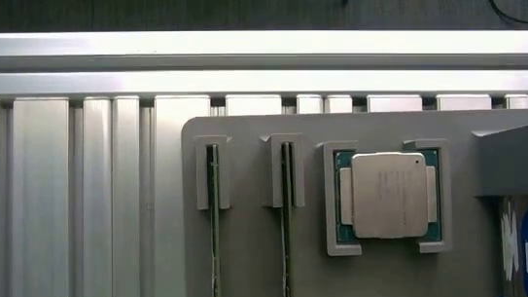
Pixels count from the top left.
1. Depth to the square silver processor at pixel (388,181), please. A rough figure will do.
8 inches
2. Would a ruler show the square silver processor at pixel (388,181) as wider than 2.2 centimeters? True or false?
true
